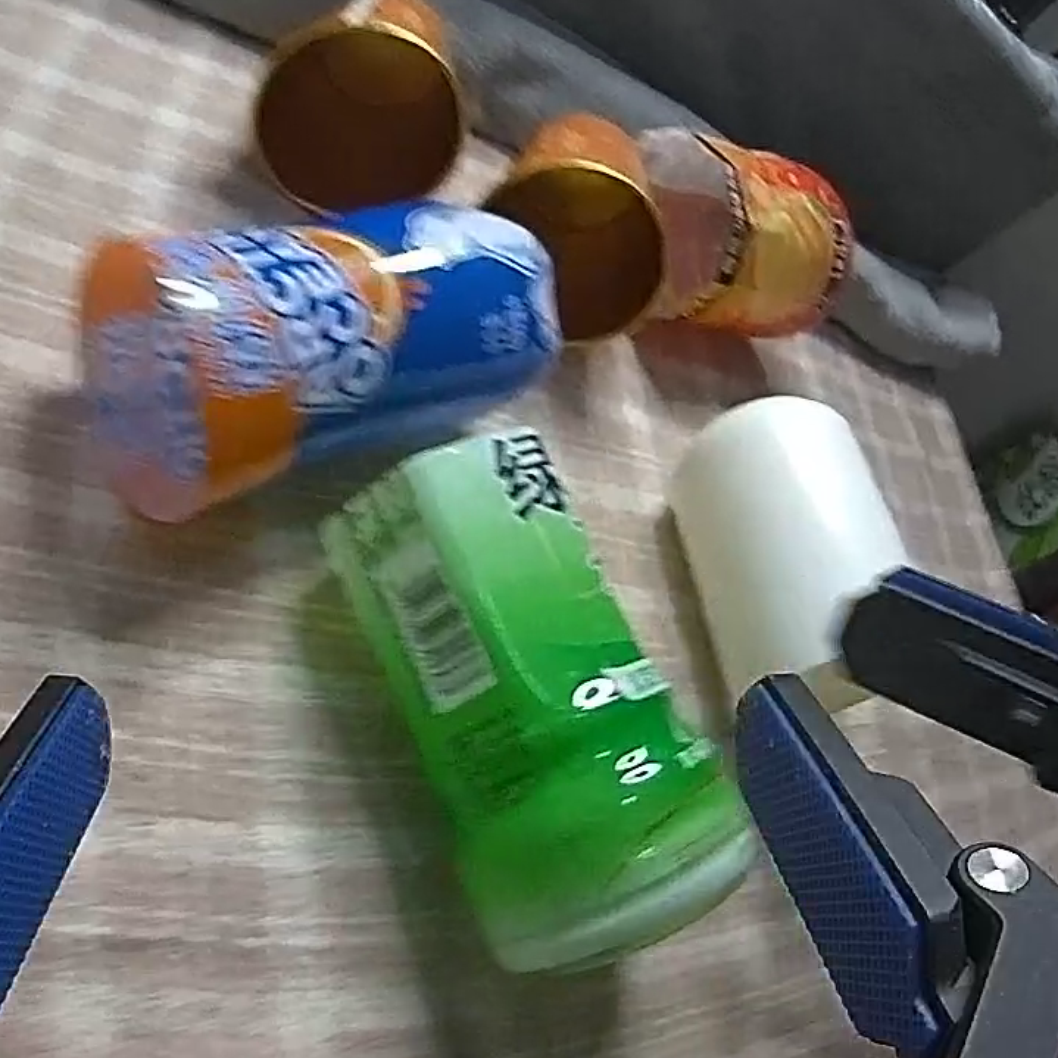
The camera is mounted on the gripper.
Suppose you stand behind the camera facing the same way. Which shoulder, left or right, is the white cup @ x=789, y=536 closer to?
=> Right
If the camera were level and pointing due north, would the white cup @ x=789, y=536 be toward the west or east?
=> East
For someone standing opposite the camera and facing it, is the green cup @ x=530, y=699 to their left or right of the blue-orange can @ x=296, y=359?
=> Left
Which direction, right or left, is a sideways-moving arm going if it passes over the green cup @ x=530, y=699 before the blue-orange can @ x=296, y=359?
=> Left
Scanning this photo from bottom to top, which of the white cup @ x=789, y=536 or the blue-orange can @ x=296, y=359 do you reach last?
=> The blue-orange can
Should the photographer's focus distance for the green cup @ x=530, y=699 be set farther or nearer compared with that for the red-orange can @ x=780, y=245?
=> Nearer
